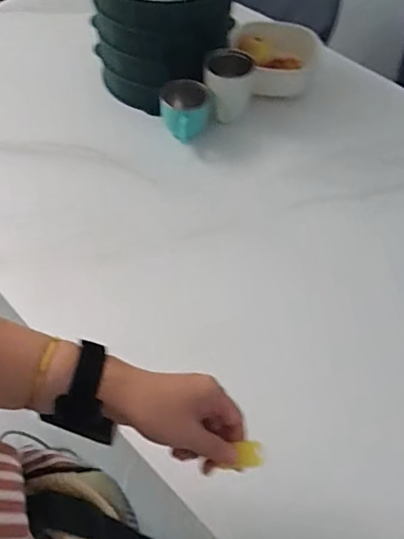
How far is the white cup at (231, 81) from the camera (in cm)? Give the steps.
Edges: (227, 47), (227, 123)
True span ≈ 12.6 cm
Apparent span = 123 - 47 = 76 px
Focal length ≈ 490 px
Distance = focal length · true span / apparent span = 490 · 12.6 / 76 = 81.2 cm
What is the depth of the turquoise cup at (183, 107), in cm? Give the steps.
Edges: (185, 79), (185, 143)
True span ≈ 10.5 cm
Apparent span = 143 - 79 = 64 px
Distance = focal length · true span / apparent span = 490 · 10.5 / 64 = 80.4 cm
